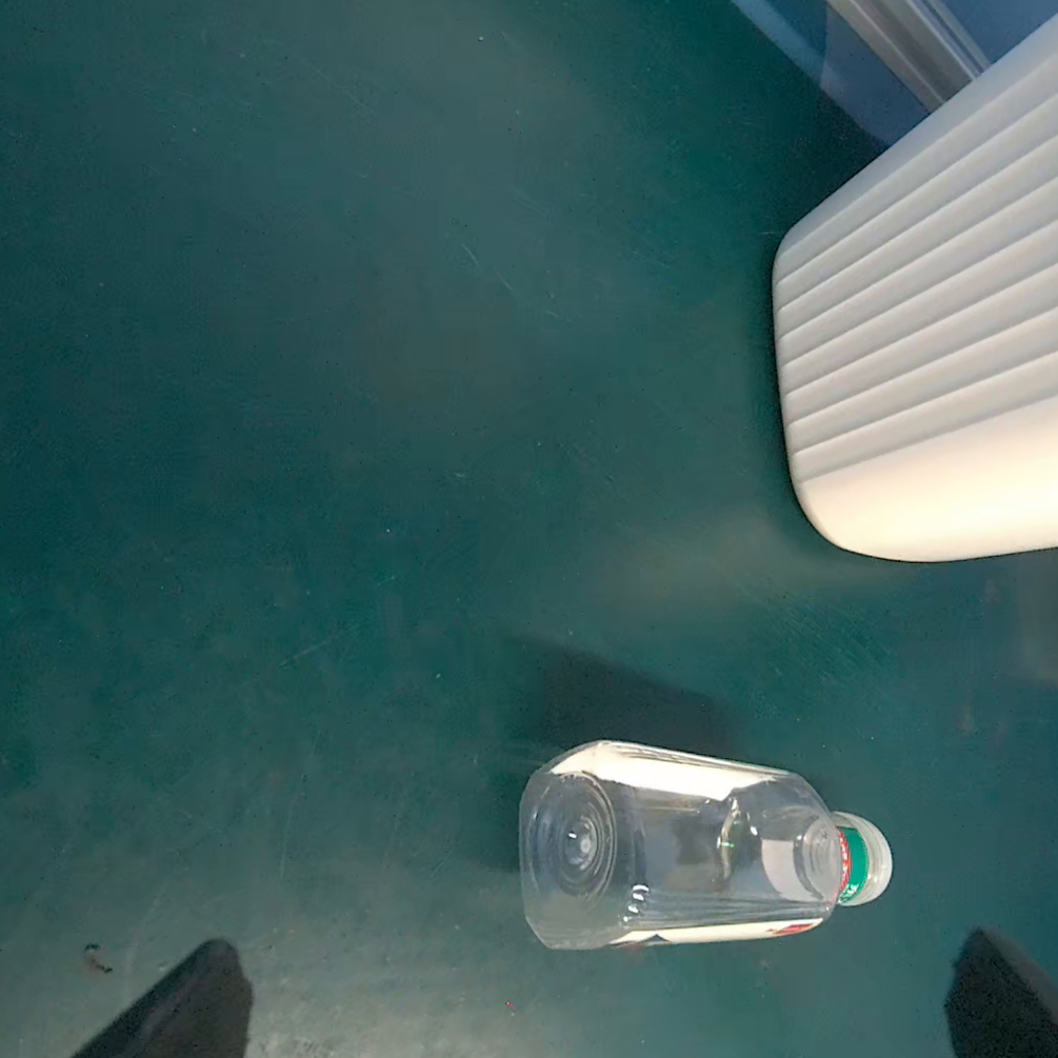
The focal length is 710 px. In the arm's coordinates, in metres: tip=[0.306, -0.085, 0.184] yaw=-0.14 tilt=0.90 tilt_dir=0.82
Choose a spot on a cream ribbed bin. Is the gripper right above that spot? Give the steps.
Cream ribbed bin: at (1014, 321)
Spot straight below the gripper: (282, 821)
Offset right in the image ≈ 0.244 m
Offset up in the image ≈ 0.182 m
Image right, in the arm's axes = (cos(yaw), sin(yaw)) = (cos(-0.14), sin(-0.14)) = (0.990, -0.140)
Image up, in the arm's axes = (-sin(yaw), cos(yaw)) = (0.140, 0.990)
Move = offset right · image right + offset up · image up = 0.244 · (0.990, -0.140) + 0.182 · (0.140, 0.990) = (0.267, 0.146) m
Goal = tip + move = (0.306, -0.085) + (0.267, 0.146) = (0.573, 0.061) m
Distance to move = √(0.267² + 0.146²) = 0.304 m
Lined up (within 0.02 m)? 0.304 ≥ 0.02, so no
